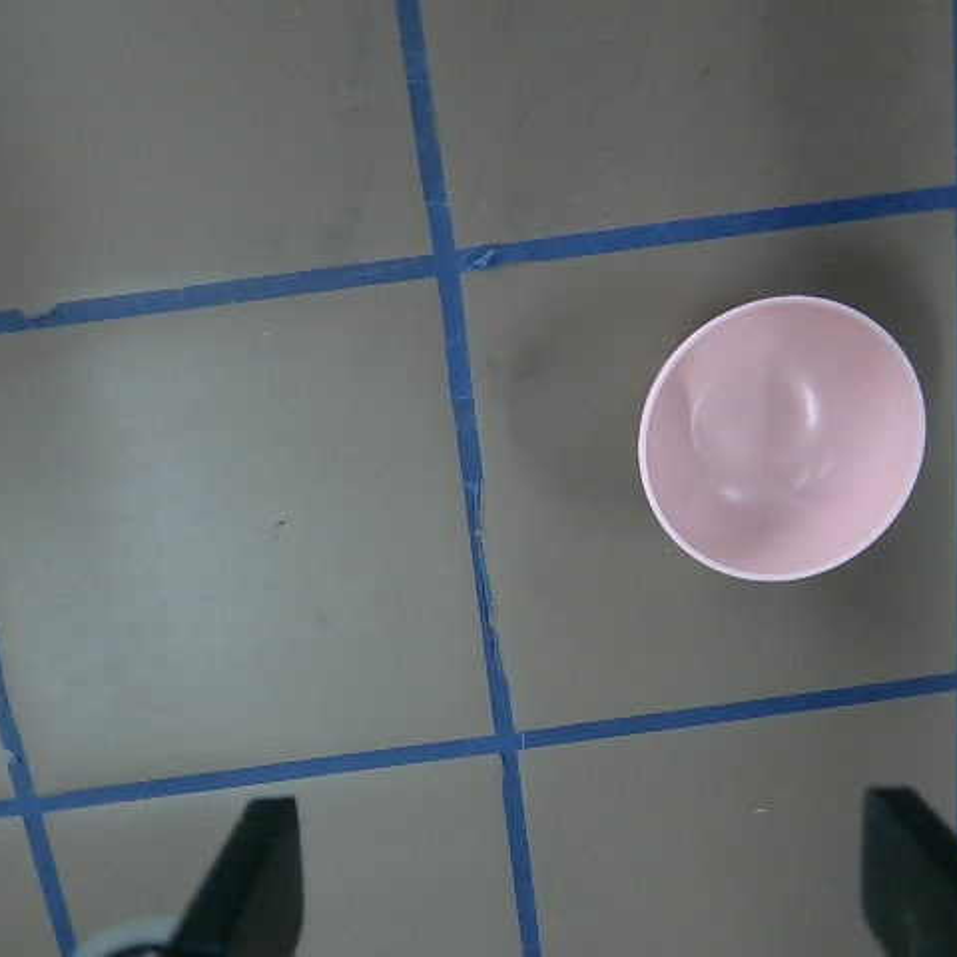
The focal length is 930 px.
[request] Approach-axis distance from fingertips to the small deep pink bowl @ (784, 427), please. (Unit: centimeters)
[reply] 28.1 centimeters
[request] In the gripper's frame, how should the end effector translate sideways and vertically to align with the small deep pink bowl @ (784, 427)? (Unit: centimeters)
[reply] right: 11.6 centimeters, then up: 5.4 centimeters
